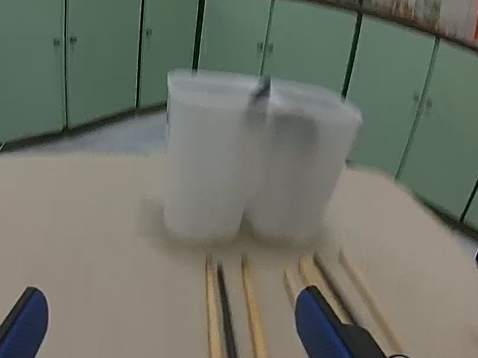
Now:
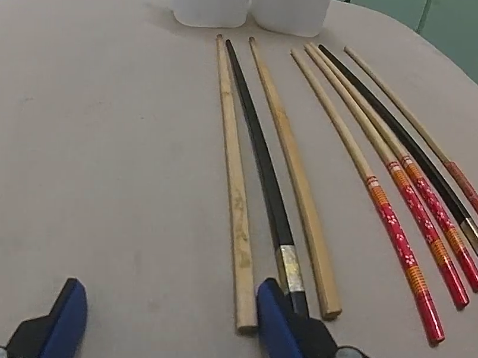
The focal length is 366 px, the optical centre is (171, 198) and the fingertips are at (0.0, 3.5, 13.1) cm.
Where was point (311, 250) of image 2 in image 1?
out of view
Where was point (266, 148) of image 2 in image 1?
out of view
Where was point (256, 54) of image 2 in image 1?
[247, 289]
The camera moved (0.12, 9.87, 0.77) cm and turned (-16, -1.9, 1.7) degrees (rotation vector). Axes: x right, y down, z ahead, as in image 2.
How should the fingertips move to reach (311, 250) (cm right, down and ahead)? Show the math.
In image 1: out of view, so can't triangulate
Depth ~ 13.9 cm
Right of the camera ~ 5.6 cm
Down from the camera ~ 2.1 cm
Offset = (right, down, depth) - fingertips = (5.6, 2.1, 13.9) - (0.0, 3.5, 13.1) = (5.6, -1.4, 0.8) cm
Between the fingers? no
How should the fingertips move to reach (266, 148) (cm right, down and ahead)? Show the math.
In image 1: out of view, so can't triangulate
Depth ~ 18.0 cm
Right of the camera = (x - centre x) * depth / focal length = (266 - 171) * 18.0 / 366 = 4.7 cm
Down from the camera = (y - centre y) * depth / focal length = (148 - 198) * 18.0 / 366 = -2.5 cm
Offset = (right, down, depth) - fingertips = (4.7, -2.5, 18.0) - (0.0, 3.5, 13.1) = (4.7, -6.0, 4.9) cm
Between the fingers? no
